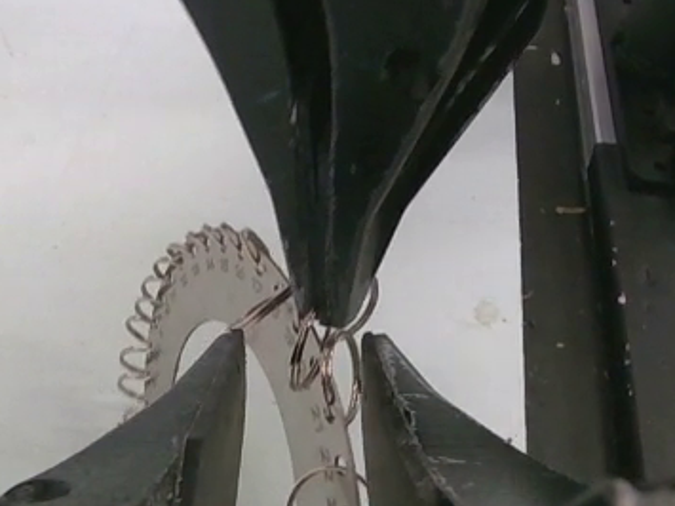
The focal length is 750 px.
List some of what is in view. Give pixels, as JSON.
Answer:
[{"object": "keyring", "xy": [274, 447]}]

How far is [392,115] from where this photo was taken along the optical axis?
10.7 centimetres

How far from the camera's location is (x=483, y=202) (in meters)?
0.368

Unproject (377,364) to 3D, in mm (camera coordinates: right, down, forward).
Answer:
(7, 19, 128)

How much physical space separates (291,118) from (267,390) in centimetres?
20.4

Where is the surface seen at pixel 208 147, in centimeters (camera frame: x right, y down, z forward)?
(-6.9, -5.6, 39.1)

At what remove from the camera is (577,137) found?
0.415 metres

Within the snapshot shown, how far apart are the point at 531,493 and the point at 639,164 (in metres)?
0.328

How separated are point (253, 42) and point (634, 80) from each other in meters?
0.354

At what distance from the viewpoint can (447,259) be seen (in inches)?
13.60

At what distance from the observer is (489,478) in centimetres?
7.9

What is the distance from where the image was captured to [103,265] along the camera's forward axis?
1.122 ft

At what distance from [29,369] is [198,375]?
22.0 centimetres

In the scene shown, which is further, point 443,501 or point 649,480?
point 649,480

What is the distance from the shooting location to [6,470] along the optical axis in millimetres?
281

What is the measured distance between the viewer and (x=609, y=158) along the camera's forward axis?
15.00 inches

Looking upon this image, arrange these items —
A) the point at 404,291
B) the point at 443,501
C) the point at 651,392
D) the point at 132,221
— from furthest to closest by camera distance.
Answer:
the point at 132,221 → the point at 404,291 → the point at 651,392 → the point at 443,501

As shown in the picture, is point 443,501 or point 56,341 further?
point 56,341
